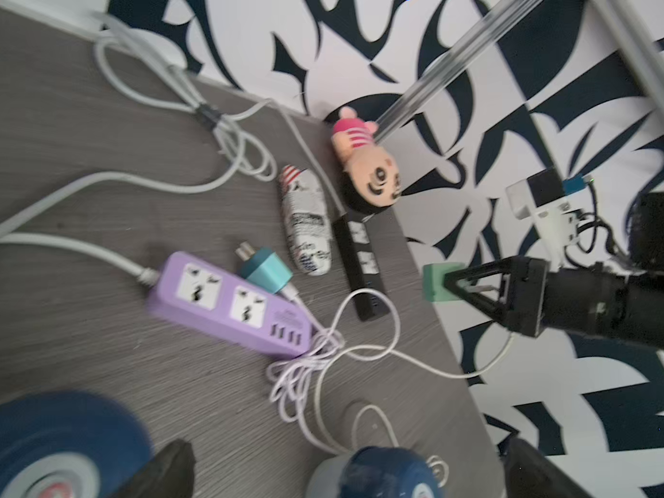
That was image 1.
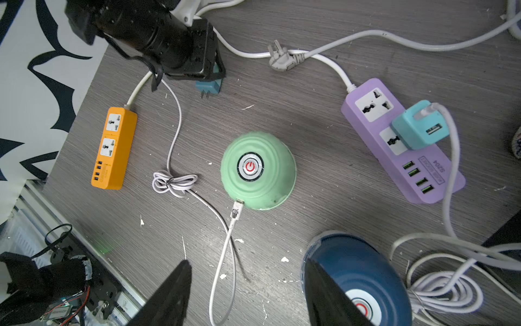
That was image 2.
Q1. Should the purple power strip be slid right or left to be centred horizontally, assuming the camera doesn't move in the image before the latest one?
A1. right

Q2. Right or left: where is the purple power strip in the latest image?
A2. right

